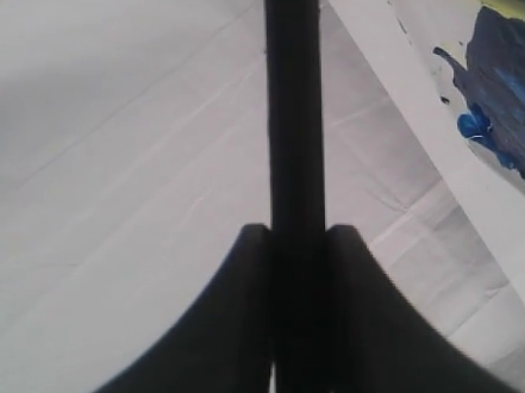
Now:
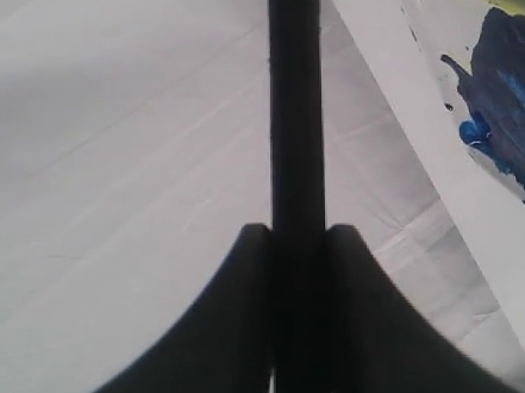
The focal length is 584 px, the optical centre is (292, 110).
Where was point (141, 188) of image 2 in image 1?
[133, 189]
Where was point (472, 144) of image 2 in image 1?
[472, 138]
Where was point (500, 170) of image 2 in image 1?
[503, 165]
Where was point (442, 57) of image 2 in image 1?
[435, 50]
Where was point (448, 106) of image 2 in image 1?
[444, 99]
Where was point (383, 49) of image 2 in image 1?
[375, 35]
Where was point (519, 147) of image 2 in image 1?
[522, 145]
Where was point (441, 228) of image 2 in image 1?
[446, 207]
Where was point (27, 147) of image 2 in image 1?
[12, 155]
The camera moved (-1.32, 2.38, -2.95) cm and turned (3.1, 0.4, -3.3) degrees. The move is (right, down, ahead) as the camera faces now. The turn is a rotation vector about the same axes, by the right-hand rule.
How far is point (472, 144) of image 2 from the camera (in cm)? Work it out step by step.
In image 1: (472, 138)
Lens distortion: small
Without the rotation = (472, 138) rotated by (-3.1, -0.4, 3.3) degrees = (466, 180)
Disparity in y = 180 - 144 = 36 px
Pixels from centre = 180 - 110 = 70 px
Depth = (focal length · move down - pixels from centre · move ahead) / disparity = (584 · 2.38 - 70 · (-2.95)) / 36 = (1389.92 - (-206.5)) / 36 = 1596.42 / 36 = 44.3 cm
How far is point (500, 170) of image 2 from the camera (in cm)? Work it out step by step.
In image 1: (503, 165)
Lens distortion: small
Without the rotation = (503, 165) rotated by (-3.1, -0.4, 3.3) degrees = (495, 209)
Disparity in y = 209 - 170 = 39 px
Pixels from centre = 209 - 110 = 99 px
Depth = (focal length · move down - pixels from centre · move ahead) / disparity = (584 · 2.38 - 99 · (-2.95)) / 39 = (1389.92 - (-292.05)) / 39 = 1681.97 / 39 = 43.1 cm
